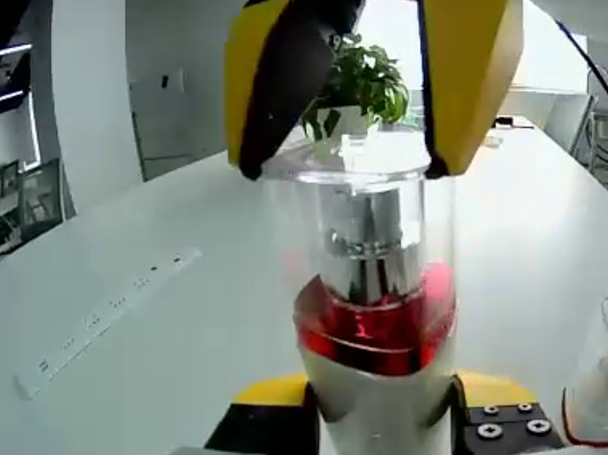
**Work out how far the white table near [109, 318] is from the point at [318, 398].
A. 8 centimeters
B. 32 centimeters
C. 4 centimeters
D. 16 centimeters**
B.

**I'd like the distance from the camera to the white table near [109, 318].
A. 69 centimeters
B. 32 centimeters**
B.

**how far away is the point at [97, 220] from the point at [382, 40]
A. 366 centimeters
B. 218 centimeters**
B.

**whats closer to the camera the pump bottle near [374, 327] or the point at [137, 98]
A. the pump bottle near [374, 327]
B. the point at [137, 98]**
A.

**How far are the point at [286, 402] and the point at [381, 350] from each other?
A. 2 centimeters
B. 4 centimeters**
B.

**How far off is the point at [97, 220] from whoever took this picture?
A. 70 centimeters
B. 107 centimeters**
A.

